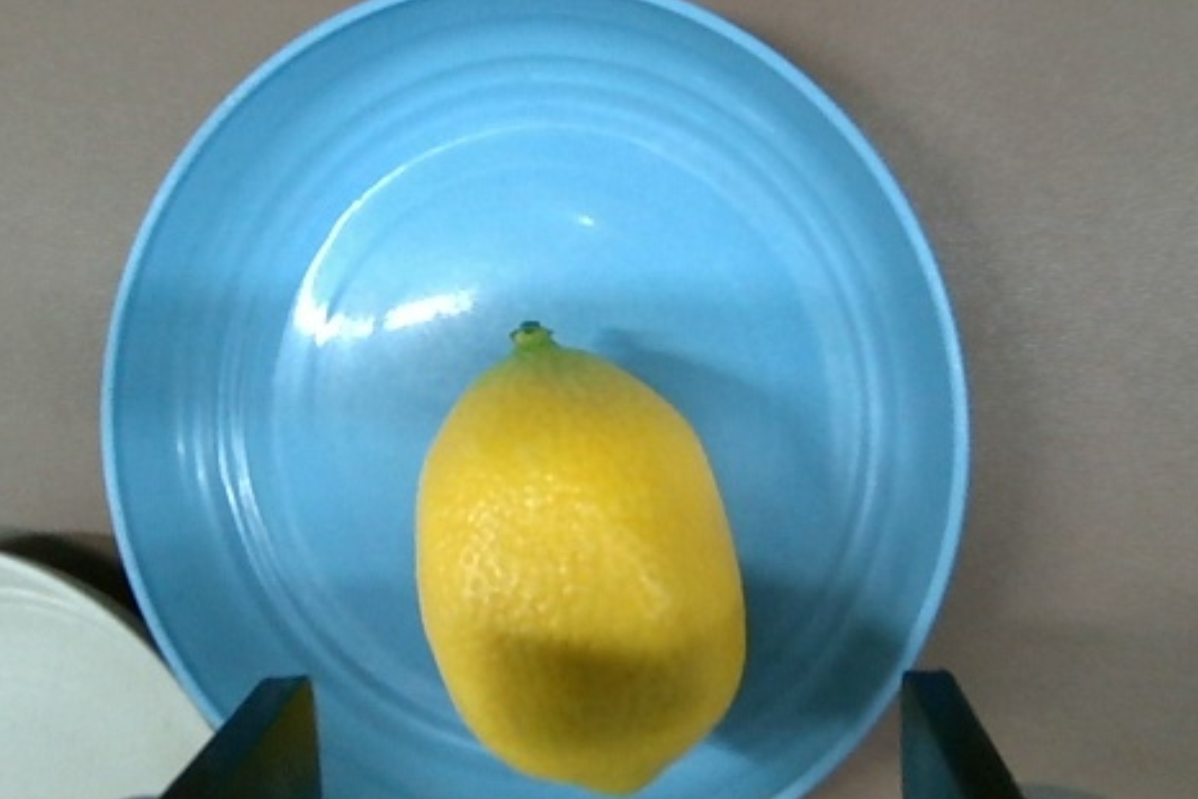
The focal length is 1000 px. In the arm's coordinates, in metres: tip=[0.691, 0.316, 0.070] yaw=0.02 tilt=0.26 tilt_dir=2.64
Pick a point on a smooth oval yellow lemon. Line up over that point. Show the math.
Smooth oval yellow lemon: at (582, 571)
Going straight down, the gripper lands at: (623, 671)
Gap right in the image ≈ -0.007 m
Gap up in the image ≈ 0.018 m
Image right, in the arm's axes = (cos(yaw), sin(yaw)) = (cos(0.02), sin(0.02)) = (1.000, 0.020)
Image up, in the arm's axes = (-sin(yaw), cos(yaw)) = (-0.020, 1.000)
Move = gap right × image right + gap up × image up = -0.007 × (1.000, 0.020) + 0.018 × (-0.020, 1.000) = (-0.007, 0.018) m
Target = tip + move = (0.691, 0.316) + (-0.007, 0.018) = (0.684, 0.334) m
Distance to move = √((-0.007)² + 0.018²) = 0.019 m
Already lined up (within 0.02 m)? 0.019 < 0.02, so yes
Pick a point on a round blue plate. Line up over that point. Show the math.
Round blue plate: at (237, 324)
Going straight down, the gripper lands at: (623, 671)
Gap right in the image ≈ -0.110 m
Gap up in the image ≈ 0.062 m
Image right, in the arm's axes = (cos(yaw), sin(yaw)) = (cos(0.02), sin(0.02)) = (1.000, 0.020)
Image up, in the arm's axes = (-sin(yaw), cos(yaw)) = (-0.020, 1.000)
Move = gap right × image right + gap up × image up = -0.110 × (1.000, 0.020) + 0.062 × (-0.020, 1.000) = (-0.111, 0.060) m
Target = tip + move = (0.691, 0.316) + (-0.111, 0.060) = (0.580, 0.376) m
Distance to move = √((-0.111)² + 0.060²) = 0.126 m
Already lined up (within 0.02 m)? 0.126 ≥ 0.02, so no
